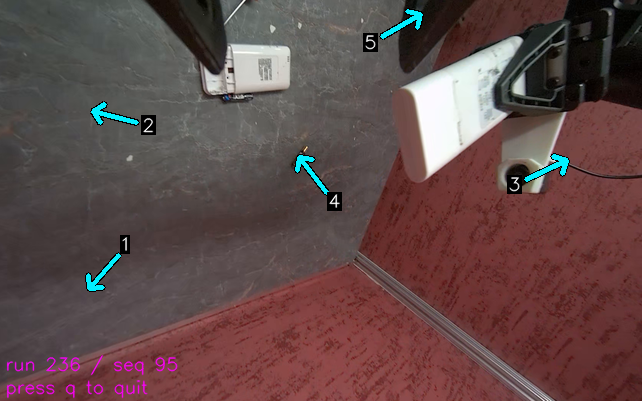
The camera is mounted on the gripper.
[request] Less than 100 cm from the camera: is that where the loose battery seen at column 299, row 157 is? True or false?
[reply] true
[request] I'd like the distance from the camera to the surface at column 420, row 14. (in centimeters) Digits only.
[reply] 7.8
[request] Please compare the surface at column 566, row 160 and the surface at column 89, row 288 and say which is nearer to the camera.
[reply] surface at column 89, row 288
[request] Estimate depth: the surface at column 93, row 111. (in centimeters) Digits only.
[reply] 26.0
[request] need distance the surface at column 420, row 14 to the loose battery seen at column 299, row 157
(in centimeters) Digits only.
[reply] 41.5
